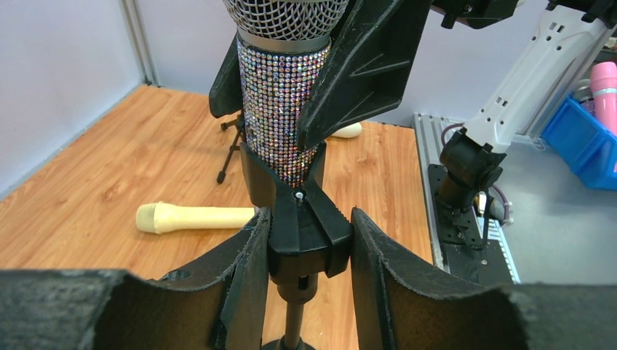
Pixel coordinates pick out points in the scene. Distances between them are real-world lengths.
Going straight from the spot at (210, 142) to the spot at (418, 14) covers 0.584 meters.
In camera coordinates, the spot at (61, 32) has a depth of 0.593 meters.
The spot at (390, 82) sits 0.166 meters from the camera.
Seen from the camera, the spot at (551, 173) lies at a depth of 0.688 meters.
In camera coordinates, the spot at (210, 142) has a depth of 0.664 meters.
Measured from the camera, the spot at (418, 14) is 0.144 meters away.
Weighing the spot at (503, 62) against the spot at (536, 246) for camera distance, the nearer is the spot at (536, 246).
